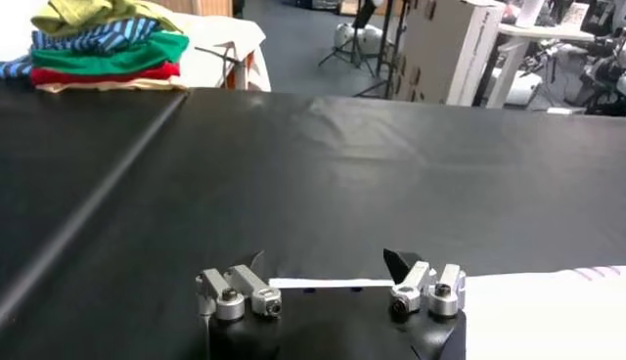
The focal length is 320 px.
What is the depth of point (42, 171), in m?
0.351
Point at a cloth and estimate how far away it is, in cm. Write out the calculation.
Location: (147, 54)
Opposite edges: (43, 67), (186, 46)
Size in the image = √((186 − 43)² + (67 − 46)²) = 145 px
Real size ≈ 26.1 cm
Distance from the camera = focal length × real size / size in the image = 320 × 26.1 / 145 = 57.6 cm
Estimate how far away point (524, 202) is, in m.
0.370
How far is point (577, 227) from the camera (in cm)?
34.1
